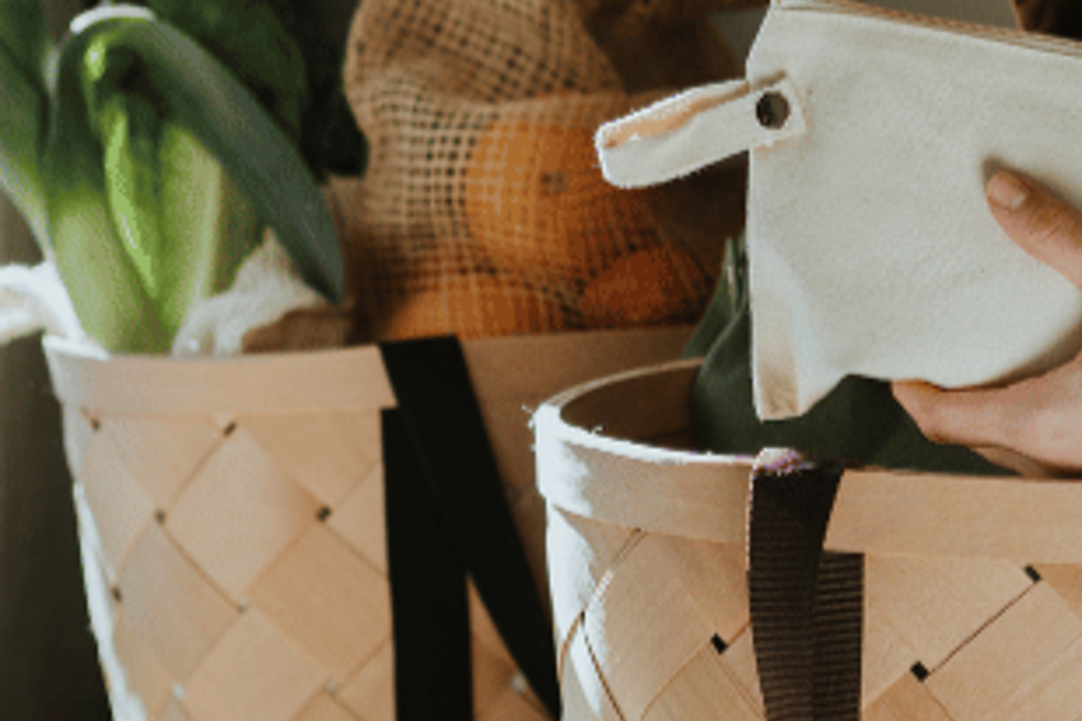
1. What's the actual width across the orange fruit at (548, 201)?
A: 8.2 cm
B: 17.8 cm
A
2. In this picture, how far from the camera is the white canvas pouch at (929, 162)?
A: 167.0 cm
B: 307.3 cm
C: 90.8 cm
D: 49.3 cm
C
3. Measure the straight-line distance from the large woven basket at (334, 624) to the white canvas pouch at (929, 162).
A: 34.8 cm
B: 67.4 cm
A
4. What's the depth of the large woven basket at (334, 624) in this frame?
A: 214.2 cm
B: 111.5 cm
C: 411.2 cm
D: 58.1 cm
B
